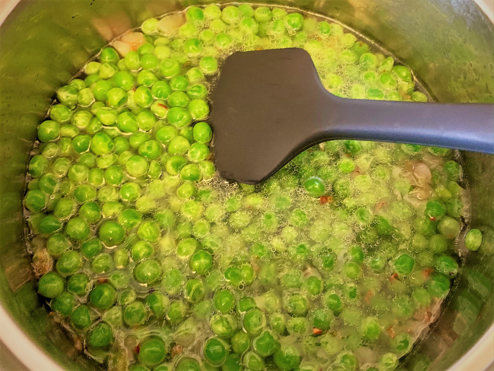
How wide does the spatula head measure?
0.054 m
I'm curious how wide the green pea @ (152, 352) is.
0.010 m
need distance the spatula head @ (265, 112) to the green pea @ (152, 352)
0.091 m
